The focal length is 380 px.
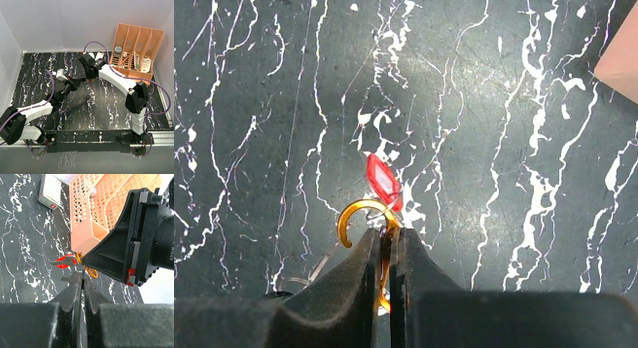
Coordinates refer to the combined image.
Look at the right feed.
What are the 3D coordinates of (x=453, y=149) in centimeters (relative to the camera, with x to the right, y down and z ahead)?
(3.5, -1.8, 28.5)

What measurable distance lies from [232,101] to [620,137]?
0.285 meters

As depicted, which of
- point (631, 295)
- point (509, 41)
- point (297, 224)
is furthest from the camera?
point (631, 295)

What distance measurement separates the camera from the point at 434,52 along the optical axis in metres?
0.269

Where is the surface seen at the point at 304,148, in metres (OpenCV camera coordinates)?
(-0.075, -0.019, 0.281)

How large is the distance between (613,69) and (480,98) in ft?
0.289

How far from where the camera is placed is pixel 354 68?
270 mm

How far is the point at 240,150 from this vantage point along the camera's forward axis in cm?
28.0

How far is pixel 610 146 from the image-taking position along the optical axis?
0.287 m

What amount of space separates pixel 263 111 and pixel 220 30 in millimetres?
59

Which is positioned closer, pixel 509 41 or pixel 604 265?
pixel 509 41

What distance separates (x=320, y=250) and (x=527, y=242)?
16.5 centimetres

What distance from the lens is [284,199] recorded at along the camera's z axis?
290mm

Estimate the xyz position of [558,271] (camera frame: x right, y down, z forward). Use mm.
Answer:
(126, 81, 310)

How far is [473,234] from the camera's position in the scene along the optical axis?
0.301 meters

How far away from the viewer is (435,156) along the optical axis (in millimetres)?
285

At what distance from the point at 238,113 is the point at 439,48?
148 millimetres

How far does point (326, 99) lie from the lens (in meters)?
0.274

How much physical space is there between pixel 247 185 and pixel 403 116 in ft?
0.417

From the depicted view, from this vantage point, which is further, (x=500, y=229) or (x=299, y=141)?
(x=500, y=229)

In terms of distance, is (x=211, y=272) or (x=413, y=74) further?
(x=211, y=272)

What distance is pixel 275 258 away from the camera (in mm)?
301

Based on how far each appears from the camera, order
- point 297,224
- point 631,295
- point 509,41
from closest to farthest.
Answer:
point 509,41 → point 297,224 → point 631,295
